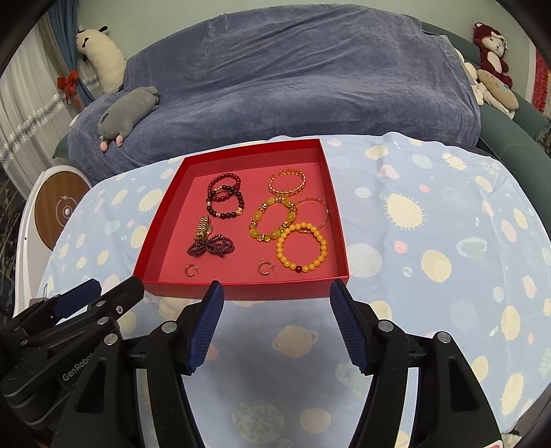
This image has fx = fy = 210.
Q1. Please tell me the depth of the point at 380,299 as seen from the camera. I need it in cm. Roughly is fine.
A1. 20 cm

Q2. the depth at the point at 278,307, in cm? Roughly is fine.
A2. 22 cm

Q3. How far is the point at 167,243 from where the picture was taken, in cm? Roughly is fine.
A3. 29 cm

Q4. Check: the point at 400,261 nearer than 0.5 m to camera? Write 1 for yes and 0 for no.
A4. 1

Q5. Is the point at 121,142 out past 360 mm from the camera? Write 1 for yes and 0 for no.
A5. 1

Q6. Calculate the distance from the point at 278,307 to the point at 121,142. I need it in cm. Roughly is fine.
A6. 112 cm

